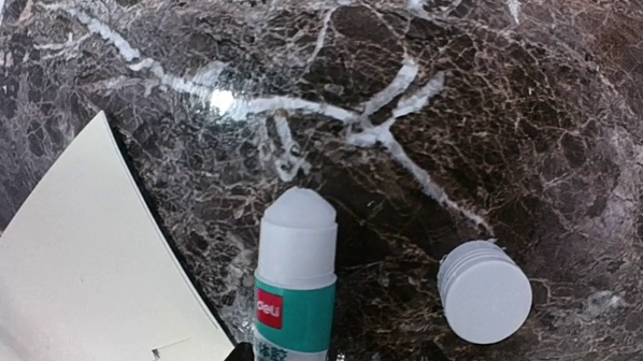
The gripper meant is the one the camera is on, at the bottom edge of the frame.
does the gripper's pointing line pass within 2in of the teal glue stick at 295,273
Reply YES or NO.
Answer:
YES
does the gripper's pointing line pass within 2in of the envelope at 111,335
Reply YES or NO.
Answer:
NO
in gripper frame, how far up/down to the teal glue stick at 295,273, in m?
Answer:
up: 0.024m
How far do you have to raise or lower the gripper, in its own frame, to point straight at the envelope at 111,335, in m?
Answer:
down: 0.033m
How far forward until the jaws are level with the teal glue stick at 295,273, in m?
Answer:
0.010m
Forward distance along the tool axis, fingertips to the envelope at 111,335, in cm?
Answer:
2.4cm
